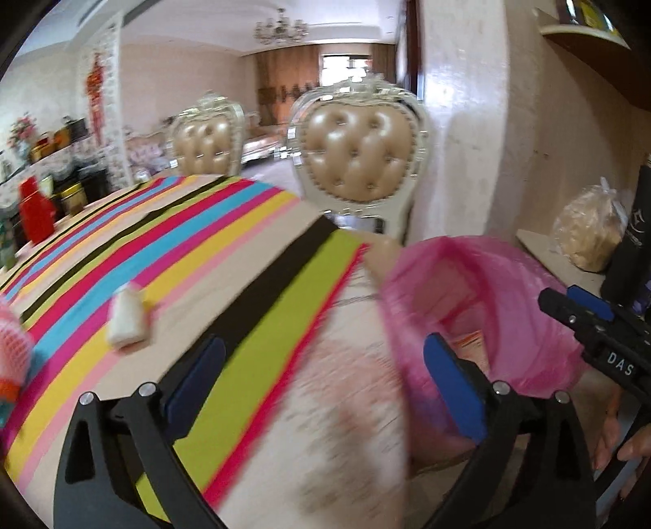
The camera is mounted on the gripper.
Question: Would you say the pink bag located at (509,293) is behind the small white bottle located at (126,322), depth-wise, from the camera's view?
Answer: Yes.

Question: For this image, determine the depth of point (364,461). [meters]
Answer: 0.120 meters.

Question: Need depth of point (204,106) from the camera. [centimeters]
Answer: 101.4 centimeters.

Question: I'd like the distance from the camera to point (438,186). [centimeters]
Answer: 74.7 centimeters.

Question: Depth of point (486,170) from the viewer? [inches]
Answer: 14.1 inches.

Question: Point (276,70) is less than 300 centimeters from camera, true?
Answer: No.

